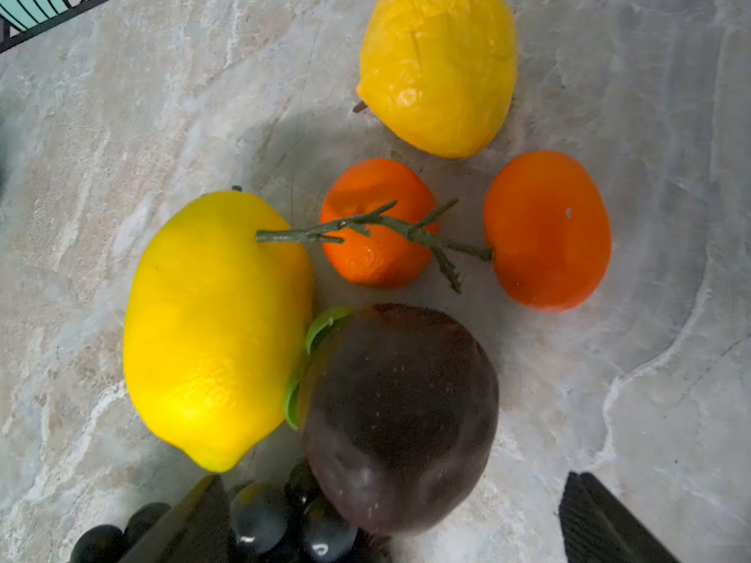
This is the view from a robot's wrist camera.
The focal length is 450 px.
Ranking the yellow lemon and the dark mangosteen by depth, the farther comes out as the yellow lemon.
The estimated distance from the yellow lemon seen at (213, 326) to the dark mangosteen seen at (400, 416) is 7 centimeters.
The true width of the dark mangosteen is 5 centimeters.
